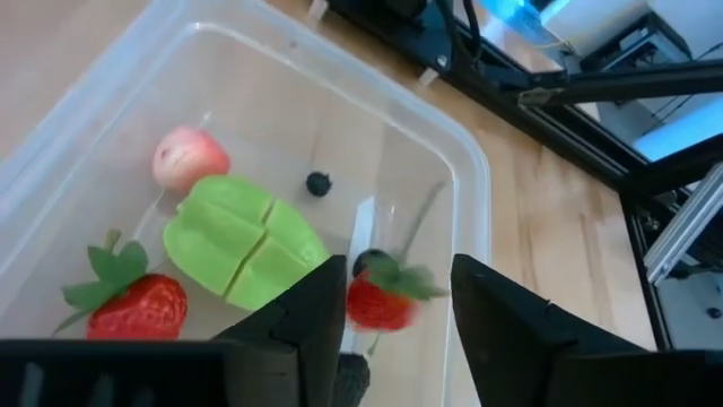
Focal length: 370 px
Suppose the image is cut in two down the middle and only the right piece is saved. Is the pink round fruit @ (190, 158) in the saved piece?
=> no
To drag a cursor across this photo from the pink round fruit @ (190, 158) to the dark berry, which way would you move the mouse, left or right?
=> right
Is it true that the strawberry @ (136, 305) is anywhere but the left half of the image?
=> no
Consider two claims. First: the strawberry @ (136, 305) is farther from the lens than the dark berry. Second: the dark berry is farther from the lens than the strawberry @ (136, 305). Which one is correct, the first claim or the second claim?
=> the second claim
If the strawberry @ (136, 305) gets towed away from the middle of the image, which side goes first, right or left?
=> left
